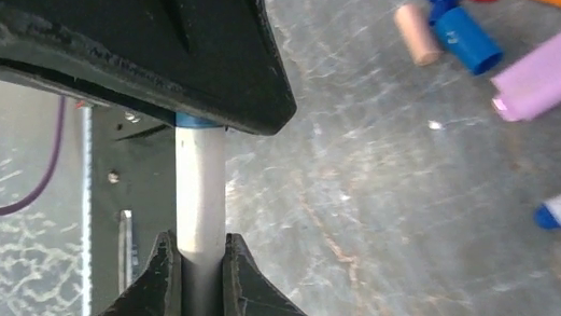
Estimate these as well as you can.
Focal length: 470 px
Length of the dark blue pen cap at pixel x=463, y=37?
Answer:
about 3.3 centimetres
